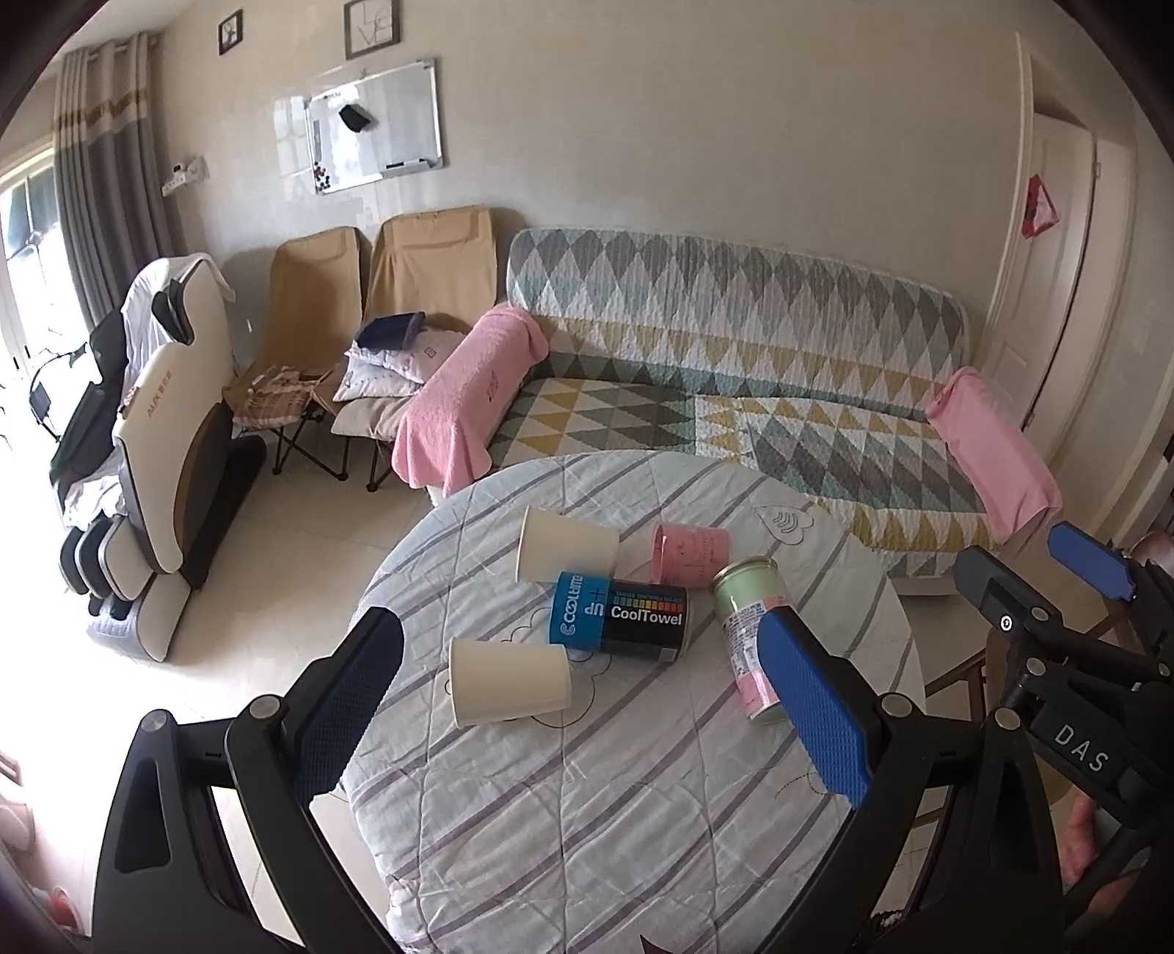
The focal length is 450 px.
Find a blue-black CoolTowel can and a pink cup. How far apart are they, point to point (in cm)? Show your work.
Blue-black CoolTowel can: pixel (596, 614), depth ≈ 34.2 cm
Pink cup: pixel (687, 555), depth ≈ 38.4 cm
Gap in the image plane ≈ 9.0 cm
Depth gap = 38.4 - 34.2 = 4.2 cm
Straight-line distance = sqrt(gap in the image plane^2 + depth gap^2) = sqrt(9.0^2 + 4.2^2) = 9.9 cm
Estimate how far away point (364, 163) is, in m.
1.220
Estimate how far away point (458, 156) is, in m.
1.211
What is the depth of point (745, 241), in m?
1.268
